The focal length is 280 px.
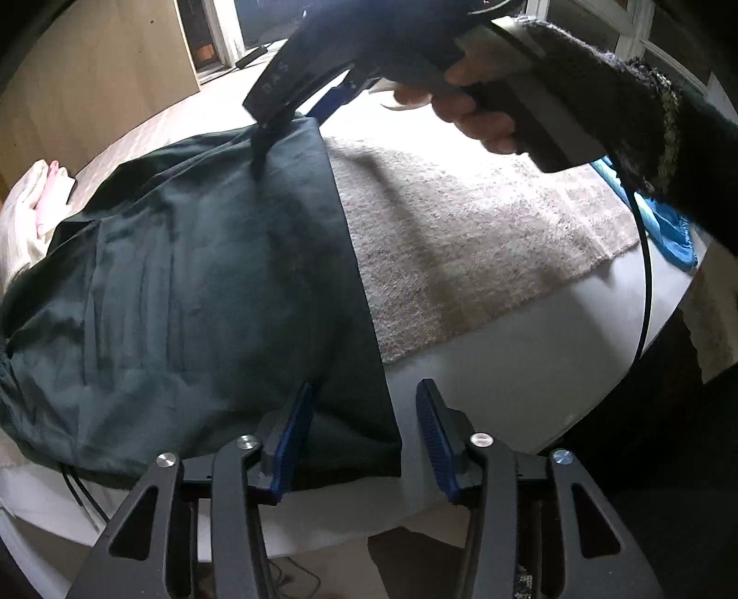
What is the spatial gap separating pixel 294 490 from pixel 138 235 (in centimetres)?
21.5

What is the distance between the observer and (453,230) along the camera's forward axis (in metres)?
0.167

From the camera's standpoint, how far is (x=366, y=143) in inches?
8.05

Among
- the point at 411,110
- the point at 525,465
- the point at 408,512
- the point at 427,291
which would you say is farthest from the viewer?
the point at 411,110

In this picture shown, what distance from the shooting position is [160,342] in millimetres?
136

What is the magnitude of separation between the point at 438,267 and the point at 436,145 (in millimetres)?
122

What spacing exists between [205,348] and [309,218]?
0.095 meters

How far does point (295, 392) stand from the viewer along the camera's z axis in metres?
0.109

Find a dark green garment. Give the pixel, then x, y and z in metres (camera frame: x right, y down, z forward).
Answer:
(208, 285), at (-0.094, -0.016, 0.149)

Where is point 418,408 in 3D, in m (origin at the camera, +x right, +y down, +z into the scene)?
(0.023, 0.044, 0.122)

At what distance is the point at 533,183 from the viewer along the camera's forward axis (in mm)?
185

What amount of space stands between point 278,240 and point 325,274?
0.040 metres

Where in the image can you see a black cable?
(648, 285)

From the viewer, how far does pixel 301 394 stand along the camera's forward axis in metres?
0.108

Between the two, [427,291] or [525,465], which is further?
[427,291]

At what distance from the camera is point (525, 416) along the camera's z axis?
0.122 metres

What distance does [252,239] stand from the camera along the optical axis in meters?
0.160

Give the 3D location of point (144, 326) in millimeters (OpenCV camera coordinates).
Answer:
(-139, 9, 138)

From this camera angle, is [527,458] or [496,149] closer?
[527,458]
